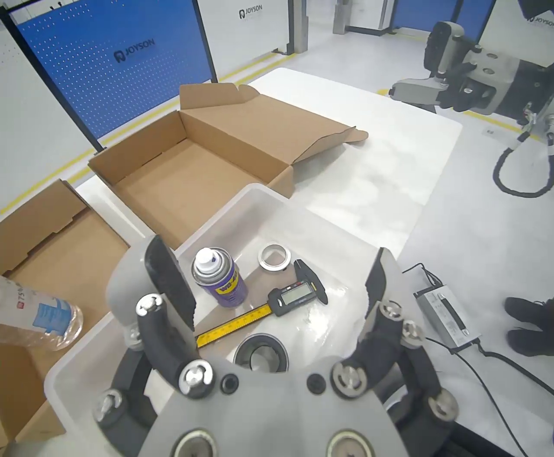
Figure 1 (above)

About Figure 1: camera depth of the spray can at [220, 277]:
20.7 cm.
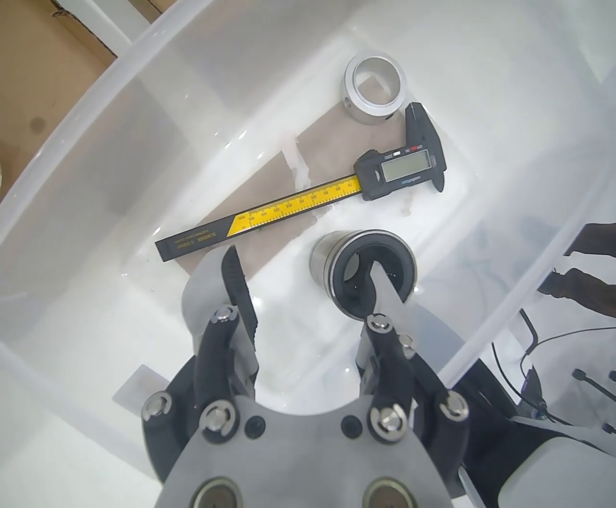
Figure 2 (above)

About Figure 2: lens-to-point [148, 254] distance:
17.8 cm.
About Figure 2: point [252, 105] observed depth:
17.5 cm.
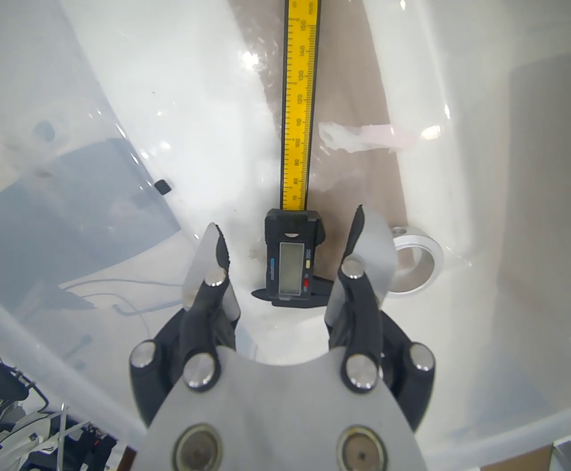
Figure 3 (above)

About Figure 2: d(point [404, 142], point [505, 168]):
10.6 cm.
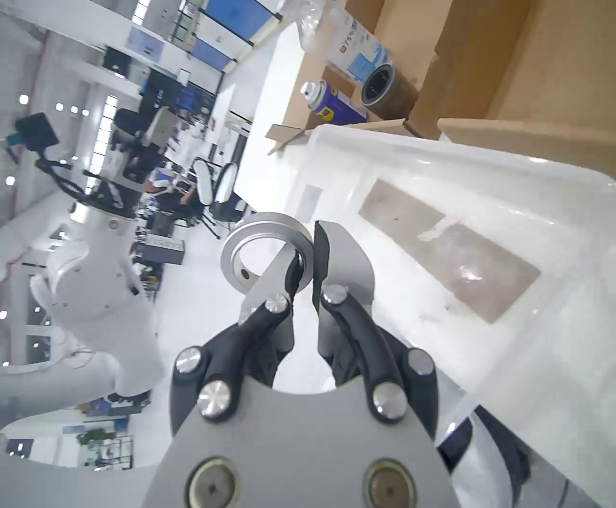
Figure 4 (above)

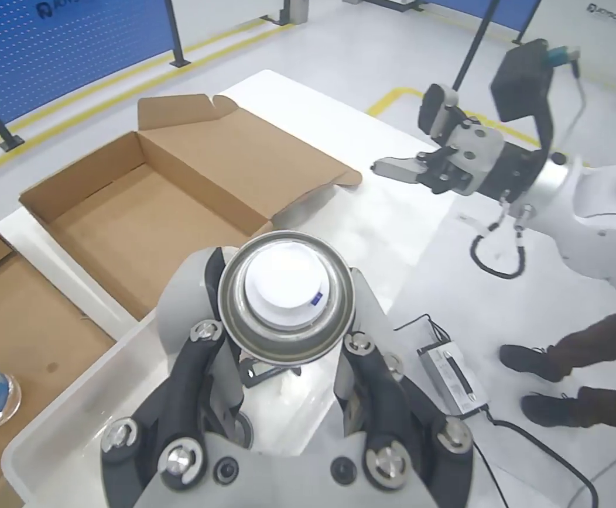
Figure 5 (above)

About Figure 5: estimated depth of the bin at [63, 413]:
22.0 cm.
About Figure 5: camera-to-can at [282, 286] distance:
9.3 cm.
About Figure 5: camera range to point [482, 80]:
278.3 cm.
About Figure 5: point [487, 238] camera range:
158.1 cm.
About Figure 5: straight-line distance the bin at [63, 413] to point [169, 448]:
27.3 cm.
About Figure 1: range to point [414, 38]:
317.1 cm.
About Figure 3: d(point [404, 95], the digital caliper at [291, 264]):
10.8 cm.
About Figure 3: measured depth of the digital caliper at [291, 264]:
12.6 cm.
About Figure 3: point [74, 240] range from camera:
15.2 cm.
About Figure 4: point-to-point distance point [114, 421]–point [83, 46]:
745.1 cm.
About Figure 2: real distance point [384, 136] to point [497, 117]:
11.5 cm.
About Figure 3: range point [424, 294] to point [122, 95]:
23.8 cm.
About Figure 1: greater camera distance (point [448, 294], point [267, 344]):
Point [448, 294].
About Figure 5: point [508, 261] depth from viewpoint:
149.9 cm.
